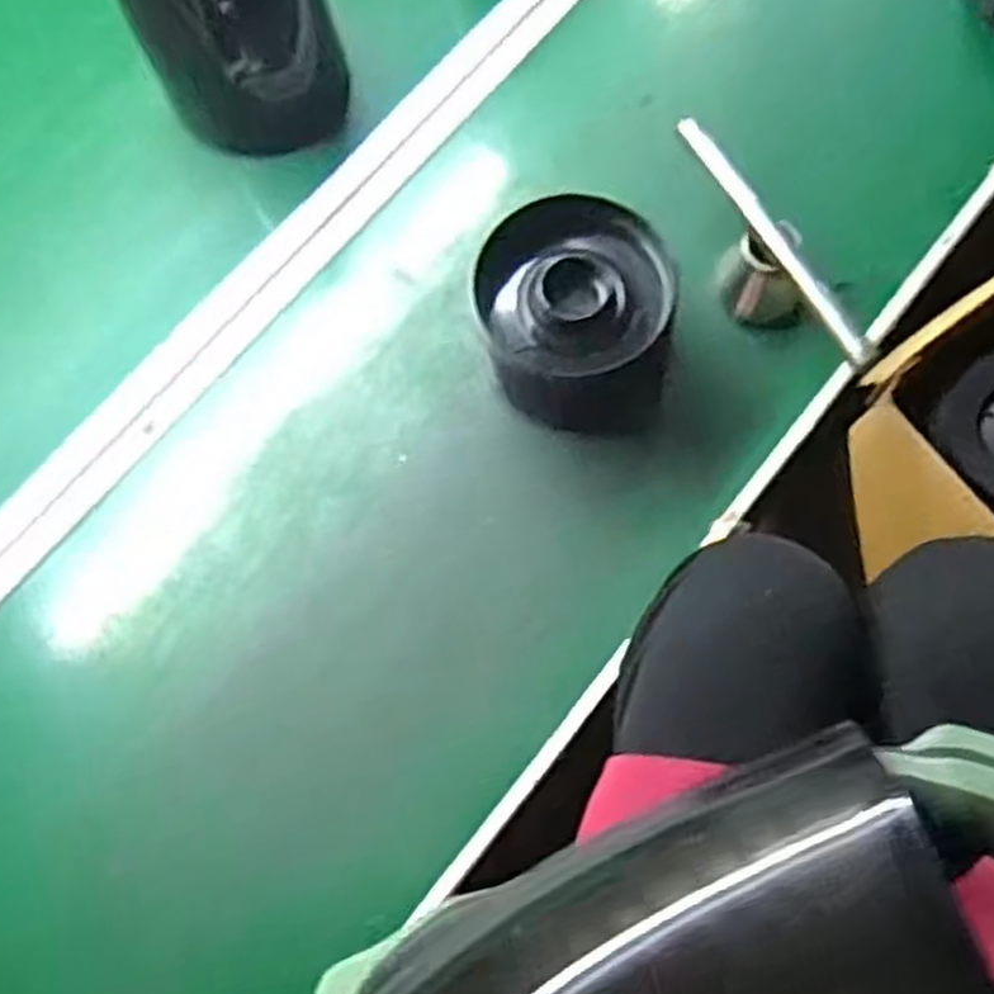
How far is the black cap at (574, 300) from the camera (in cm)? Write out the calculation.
Endpoints: (574, 194), (574, 433)
Actual size ≈ 15.2 cm
Size in the image = 433 - 194 = 239 px
Focal length ≈ 1000 px
Distance from the camera = focal length × actual size / size in the image = 1000 × 15.2 / 239 = 63.6 cm
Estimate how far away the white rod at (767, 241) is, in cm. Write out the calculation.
Endpoints: (682, 119), (868, 364)
Actual size ≈ 19.5 cm
Size in the image = √((868 - 682)² + (364 - 119)²) = 308 px
Distance from the camera = focal length × actual size / size in the image = 1000 × 19.5 / 308 = 63.3 cm
